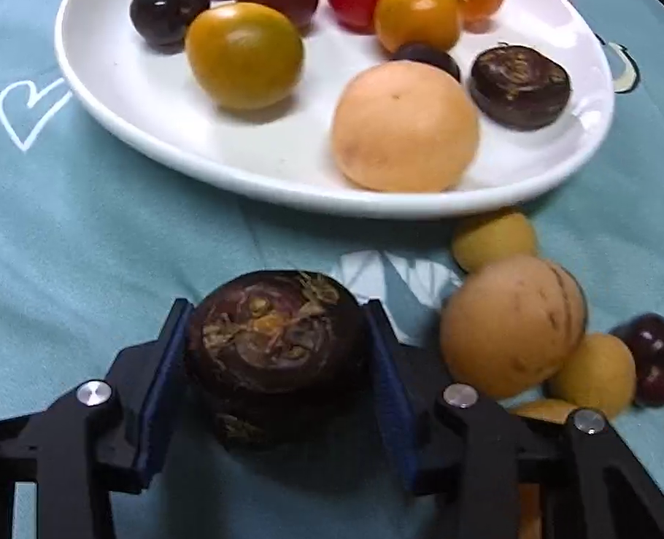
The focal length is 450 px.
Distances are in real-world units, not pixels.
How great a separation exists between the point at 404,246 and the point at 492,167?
4.7 centimetres

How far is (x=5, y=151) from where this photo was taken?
142 mm

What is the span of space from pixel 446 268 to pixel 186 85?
0.394ft

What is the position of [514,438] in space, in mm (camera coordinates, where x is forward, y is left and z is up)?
(72, -33, -31)

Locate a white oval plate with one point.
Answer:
(130, 112)

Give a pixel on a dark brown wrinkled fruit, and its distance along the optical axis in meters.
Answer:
[276, 346], 0.101 meters

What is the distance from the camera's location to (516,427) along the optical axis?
0.245ft

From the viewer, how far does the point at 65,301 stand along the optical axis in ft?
0.396

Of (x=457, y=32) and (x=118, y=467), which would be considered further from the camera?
(x=457, y=32)

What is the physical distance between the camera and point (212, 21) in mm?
127

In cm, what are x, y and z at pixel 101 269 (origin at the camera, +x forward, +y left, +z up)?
(12.8, 7.2, -0.2)

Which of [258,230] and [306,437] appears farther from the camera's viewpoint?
[258,230]

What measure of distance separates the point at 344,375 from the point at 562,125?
0.450 feet

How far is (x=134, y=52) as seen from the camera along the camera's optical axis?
16.1cm

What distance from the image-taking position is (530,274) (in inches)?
3.97

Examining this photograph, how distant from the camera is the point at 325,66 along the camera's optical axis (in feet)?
0.575

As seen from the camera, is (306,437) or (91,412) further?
(306,437)

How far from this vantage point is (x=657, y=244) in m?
0.159

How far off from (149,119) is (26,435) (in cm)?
11.3
